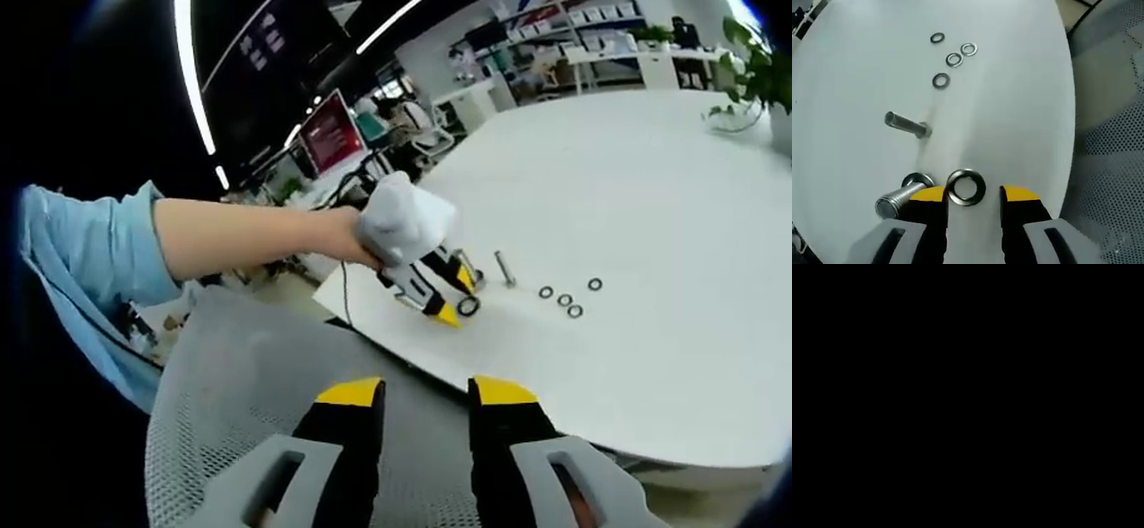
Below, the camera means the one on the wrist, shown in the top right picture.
Q1. How far is the loose bolt at [906, 124] from where the picture was taken, in centimeters? Reply in plain English.
A1. I'd say 10.0 cm.

Q2. Give me the depth of the threaded stud at [900, 198]. Answer in centimeters. Reply in plain English.
A2. The threaded stud at [900, 198] sits about 8.4 cm away.

Q3. Less than 20 cm from the camera: is that where the white table at [1004, 90] is? True or false?
A3. True.

Q4. Work out which of point [1061, 209] and point [1050, 26] is closer to the camera. Reply in plain English.
A4. Point [1061, 209] is closest.

